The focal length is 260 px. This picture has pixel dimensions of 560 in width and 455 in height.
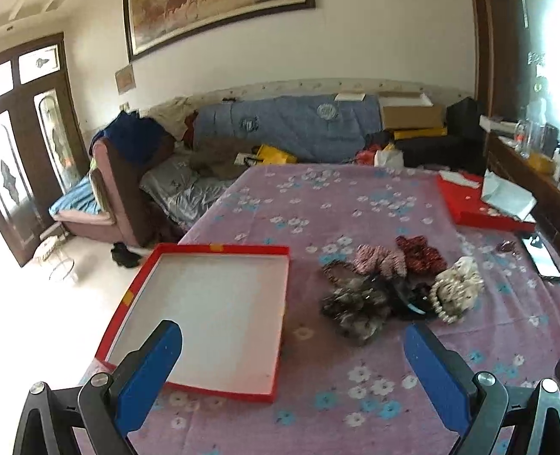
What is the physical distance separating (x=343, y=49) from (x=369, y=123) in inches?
25.61

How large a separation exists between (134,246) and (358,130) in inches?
74.69

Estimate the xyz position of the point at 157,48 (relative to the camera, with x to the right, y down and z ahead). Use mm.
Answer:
(-1203, -1756, 1909)

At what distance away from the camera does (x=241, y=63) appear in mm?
1845

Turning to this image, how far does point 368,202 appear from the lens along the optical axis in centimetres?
60.5

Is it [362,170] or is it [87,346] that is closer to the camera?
[362,170]

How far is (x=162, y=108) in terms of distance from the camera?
5.950ft

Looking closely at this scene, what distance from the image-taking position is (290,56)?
1714mm

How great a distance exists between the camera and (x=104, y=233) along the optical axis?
1.986 meters

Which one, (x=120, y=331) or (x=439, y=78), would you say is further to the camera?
(x=439, y=78)

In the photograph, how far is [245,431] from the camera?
0.740 ft

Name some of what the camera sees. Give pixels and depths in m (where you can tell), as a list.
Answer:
- grey patterned scrunchie [355, 307]: 0.312 m
- cream scrunchie [466, 275]: 0.334 m
- open red box [209, 315]: 0.366 m
- pearl bracelet [449, 298]

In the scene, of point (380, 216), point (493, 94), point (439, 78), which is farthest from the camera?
point (439, 78)

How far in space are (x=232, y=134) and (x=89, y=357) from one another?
1.812m

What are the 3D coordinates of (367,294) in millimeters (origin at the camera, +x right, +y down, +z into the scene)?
(114, 86, 322)

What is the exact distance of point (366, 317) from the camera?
30.7cm

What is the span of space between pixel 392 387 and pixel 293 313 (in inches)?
6.98

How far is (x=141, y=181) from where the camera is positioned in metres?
1.710
